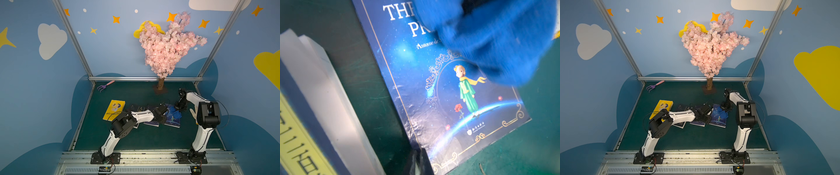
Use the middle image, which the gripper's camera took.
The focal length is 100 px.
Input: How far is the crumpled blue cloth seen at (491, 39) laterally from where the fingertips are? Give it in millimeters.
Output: Right 58 mm.
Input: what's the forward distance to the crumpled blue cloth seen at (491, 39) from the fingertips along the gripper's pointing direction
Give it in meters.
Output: Around 0.025 m.
